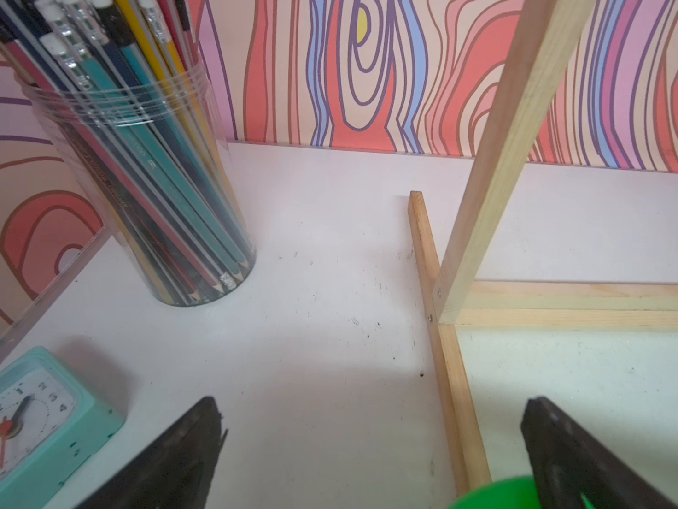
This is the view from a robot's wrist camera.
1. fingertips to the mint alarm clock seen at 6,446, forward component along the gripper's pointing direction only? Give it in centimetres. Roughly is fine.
3
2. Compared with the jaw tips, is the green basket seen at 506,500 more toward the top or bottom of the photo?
bottom
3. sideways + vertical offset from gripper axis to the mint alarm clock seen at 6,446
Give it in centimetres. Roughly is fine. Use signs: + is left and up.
17, -6
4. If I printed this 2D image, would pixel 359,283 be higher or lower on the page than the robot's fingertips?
higher
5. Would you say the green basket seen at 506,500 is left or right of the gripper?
right
